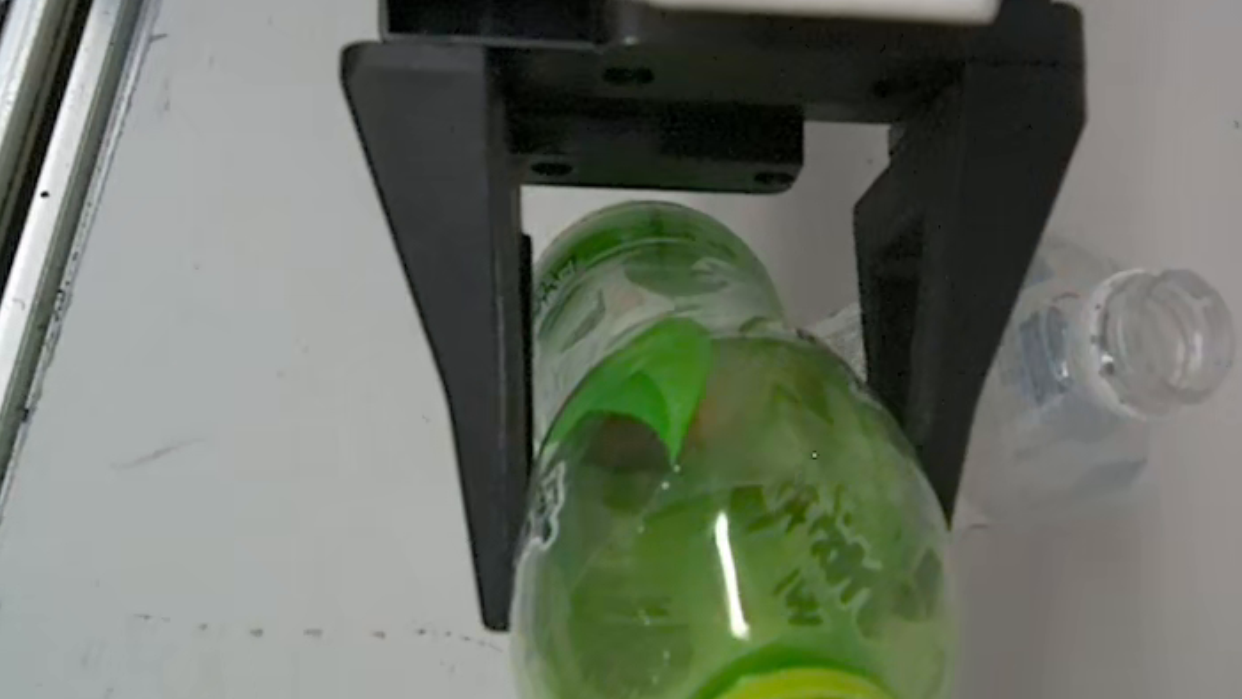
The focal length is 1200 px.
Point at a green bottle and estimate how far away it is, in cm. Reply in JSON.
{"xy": [728, 623], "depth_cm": 12.9}
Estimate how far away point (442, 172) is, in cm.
16.1
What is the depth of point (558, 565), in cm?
14.9
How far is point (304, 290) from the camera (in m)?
0.37
